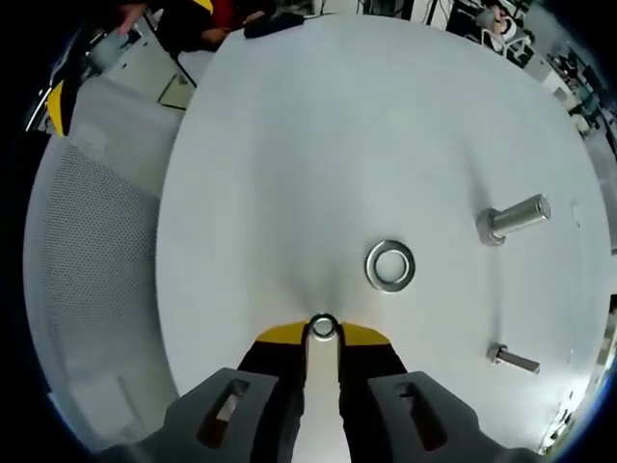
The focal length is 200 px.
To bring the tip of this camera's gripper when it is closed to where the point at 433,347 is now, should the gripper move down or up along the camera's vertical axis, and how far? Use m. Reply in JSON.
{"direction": "down", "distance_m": 0.023}

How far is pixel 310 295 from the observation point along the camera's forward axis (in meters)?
0.14

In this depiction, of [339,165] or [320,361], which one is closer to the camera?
[320,361]

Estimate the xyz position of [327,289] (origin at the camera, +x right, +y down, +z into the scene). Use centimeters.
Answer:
(0.7, 3.6, 13.5)

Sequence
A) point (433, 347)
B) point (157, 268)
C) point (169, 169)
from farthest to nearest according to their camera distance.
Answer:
point (169, 169) → point (157, 268) → point (433, 347)

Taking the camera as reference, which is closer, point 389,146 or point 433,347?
point 433,347

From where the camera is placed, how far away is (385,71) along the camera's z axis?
0.17 meters

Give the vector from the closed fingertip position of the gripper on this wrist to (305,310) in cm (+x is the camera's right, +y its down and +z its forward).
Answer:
(-1.2, -1.1, 0.8)

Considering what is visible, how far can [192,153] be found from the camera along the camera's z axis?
6.62 inches

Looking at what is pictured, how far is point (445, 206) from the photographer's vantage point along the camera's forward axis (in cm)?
13.9

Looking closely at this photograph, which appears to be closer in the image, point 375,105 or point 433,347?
point 433,347

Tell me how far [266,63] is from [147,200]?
0.735ft

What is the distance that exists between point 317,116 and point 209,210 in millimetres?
126

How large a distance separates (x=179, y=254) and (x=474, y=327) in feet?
0.85

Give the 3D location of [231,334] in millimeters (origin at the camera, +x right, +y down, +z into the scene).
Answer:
(-64, 75, 133)

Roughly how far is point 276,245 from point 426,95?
222mm

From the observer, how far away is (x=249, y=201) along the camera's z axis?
151 mm

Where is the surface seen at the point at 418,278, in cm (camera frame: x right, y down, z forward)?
(7.3, 3.0, 13.1)

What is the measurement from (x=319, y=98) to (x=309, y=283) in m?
0.17

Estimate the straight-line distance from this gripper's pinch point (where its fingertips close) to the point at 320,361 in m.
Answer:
0.03

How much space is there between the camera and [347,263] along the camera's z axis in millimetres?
137

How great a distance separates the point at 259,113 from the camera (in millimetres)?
170

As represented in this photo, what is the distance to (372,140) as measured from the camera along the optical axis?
6.06 inches

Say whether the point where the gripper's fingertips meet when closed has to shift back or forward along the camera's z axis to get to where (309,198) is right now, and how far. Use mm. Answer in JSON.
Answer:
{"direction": "forward", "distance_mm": 22}

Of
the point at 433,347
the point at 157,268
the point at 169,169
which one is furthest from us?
the point at 169,169

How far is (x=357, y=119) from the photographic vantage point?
15.9cm
